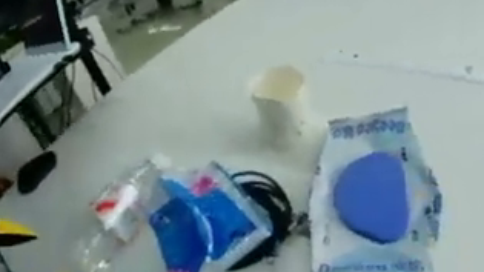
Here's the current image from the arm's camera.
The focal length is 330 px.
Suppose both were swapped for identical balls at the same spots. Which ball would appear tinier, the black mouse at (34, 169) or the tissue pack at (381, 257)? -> the black mouse
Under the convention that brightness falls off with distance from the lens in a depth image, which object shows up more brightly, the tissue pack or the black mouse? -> the tissue pack
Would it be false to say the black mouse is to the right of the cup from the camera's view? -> yes
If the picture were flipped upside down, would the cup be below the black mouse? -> yes
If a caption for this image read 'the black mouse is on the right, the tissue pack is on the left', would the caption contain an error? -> yes
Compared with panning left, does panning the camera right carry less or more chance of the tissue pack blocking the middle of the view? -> more
